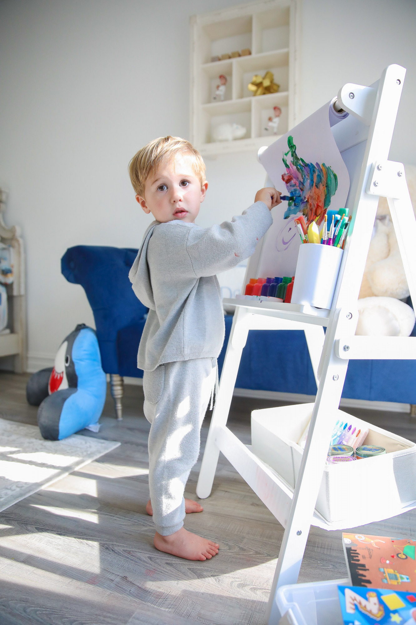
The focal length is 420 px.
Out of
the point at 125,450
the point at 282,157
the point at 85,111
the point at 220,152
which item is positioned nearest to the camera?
the point at 282,157

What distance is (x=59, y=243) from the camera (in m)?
2.50

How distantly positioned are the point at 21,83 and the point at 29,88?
3.0 inches

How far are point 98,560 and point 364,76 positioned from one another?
2088 mm

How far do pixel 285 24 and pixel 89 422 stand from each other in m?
1.99

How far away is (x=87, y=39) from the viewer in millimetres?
2395

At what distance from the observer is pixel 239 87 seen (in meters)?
2.03

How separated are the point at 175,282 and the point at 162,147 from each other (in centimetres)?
27

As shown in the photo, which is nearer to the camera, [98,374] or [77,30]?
[98,374]

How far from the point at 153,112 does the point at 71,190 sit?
0.66 m

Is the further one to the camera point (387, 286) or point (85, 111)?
point (85, 111)

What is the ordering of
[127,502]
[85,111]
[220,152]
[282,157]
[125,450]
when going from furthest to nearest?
[85,111] → [220,152] → [125,450] → [127,502] → [282,157]

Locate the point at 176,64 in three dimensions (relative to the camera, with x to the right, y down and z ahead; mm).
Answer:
(-163, -1291, 2170)

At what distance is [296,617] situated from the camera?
549 millimetres

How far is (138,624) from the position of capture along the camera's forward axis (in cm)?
67

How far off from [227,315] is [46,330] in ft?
4.33

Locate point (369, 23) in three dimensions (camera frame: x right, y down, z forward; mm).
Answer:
(721, -1286, 1854)

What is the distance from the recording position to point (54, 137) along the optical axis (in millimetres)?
2492

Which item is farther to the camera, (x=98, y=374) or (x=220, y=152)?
(x=220, y=152)

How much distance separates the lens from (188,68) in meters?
2.14

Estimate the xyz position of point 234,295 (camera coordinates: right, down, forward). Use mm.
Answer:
(126, -81, 1972)

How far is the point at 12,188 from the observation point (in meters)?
2.61

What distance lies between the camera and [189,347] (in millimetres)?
807
